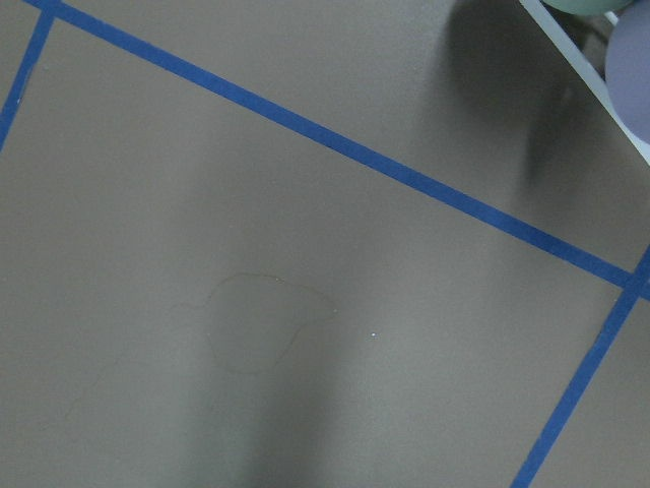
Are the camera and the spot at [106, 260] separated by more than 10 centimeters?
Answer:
yes
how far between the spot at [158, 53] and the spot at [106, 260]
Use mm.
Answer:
around 137 millimeters
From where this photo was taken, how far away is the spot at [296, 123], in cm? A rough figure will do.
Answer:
around 29 centimeters
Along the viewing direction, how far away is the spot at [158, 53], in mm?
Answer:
around 293 millimeters
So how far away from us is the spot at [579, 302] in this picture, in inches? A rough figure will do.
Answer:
around 11 inches
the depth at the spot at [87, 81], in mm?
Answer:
around 300 millimeters
